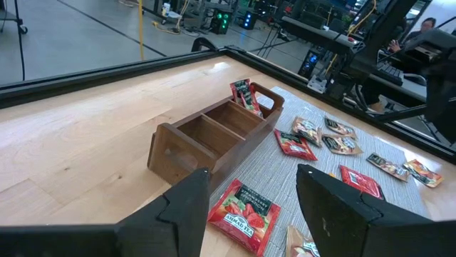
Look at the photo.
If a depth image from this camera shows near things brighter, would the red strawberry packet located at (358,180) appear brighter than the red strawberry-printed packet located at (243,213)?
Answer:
no
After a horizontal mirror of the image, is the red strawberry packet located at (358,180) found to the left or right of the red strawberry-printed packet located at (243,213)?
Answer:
left
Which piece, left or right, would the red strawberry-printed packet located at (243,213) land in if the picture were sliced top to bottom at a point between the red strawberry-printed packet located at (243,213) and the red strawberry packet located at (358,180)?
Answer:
left
